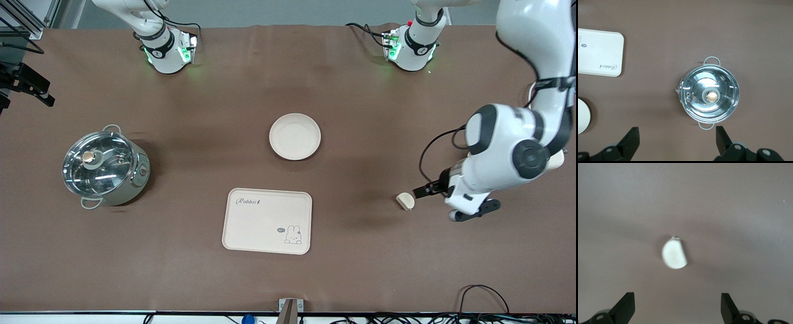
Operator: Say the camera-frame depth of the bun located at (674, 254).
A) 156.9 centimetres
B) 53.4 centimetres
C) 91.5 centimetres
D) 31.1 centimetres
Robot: D)
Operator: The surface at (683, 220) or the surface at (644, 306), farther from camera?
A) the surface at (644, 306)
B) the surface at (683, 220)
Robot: A)
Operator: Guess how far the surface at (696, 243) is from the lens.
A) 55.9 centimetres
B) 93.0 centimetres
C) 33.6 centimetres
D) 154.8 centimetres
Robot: C)
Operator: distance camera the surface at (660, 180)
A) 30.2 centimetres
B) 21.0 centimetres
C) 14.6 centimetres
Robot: A)
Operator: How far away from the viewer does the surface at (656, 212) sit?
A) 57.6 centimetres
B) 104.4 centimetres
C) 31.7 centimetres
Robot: C)
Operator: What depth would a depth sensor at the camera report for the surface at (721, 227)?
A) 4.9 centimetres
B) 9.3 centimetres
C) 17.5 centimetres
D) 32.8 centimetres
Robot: D)
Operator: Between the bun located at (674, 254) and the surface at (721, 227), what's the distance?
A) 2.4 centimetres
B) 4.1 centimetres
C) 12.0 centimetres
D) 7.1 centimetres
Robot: C)
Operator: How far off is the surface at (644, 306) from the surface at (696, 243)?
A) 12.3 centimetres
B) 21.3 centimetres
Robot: B)
